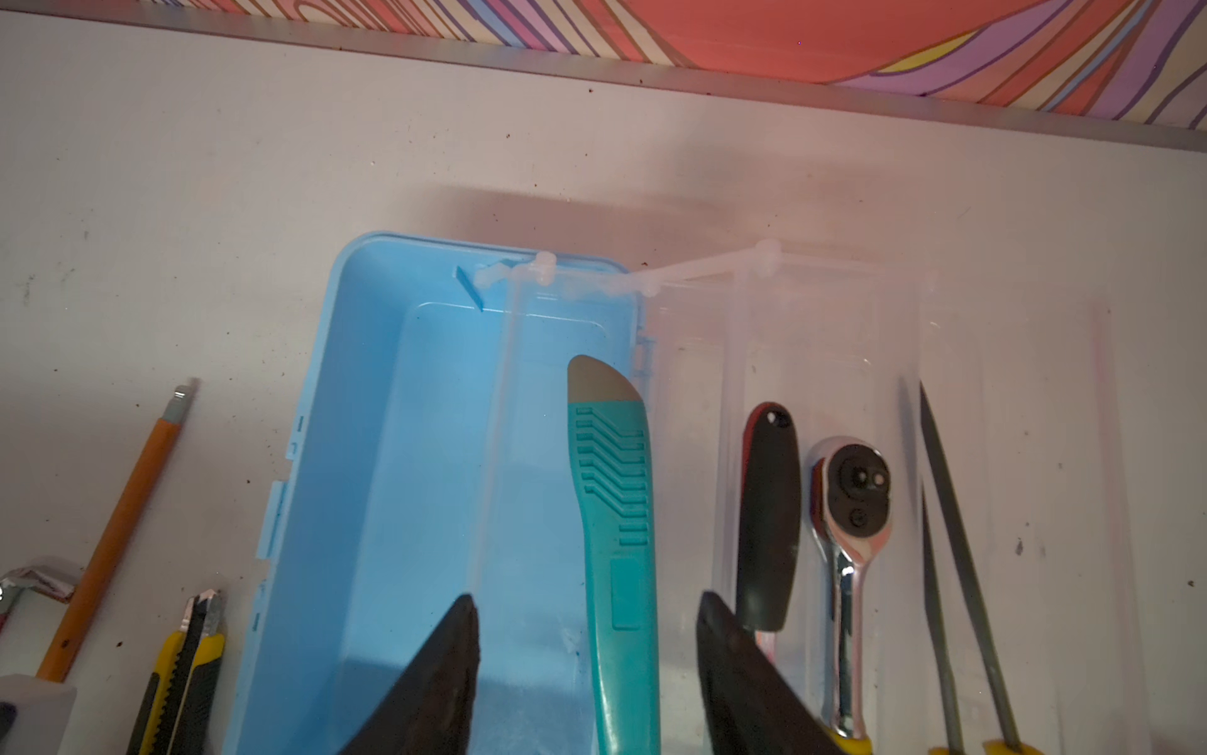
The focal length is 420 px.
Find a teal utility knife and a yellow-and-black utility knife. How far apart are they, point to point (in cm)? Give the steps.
Teal utility knife: pixel (610, 431), depth ≈ 17.7 cm
Yellow-and-black utility knife: pixel (173, 711), depth ≈ 23.3 cm
Difference across the image ≈ 28.1 cm
Depth difference = 23.3 - 17.7 = 5.6 cm
Distance = √(difference across the image² + depth difference²) = √(28.1² + 5.6²) = 28.7 cm
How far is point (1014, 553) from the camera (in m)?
0.246
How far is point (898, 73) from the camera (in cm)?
30.9
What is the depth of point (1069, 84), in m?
0.300
